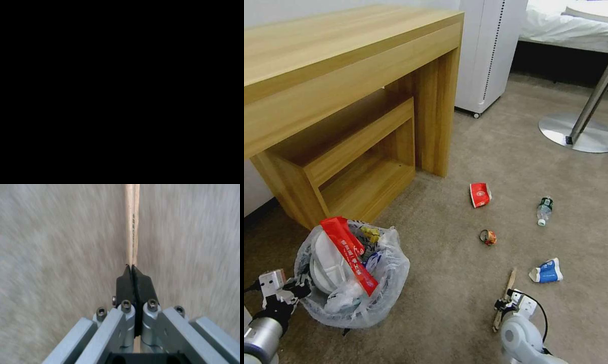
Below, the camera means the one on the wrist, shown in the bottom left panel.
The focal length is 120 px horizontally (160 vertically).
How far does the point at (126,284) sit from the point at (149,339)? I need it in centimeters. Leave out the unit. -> 4.3
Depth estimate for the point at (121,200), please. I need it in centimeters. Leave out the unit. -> 18.8
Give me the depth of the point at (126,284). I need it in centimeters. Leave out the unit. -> 12.1
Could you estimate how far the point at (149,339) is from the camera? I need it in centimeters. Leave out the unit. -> 9.8
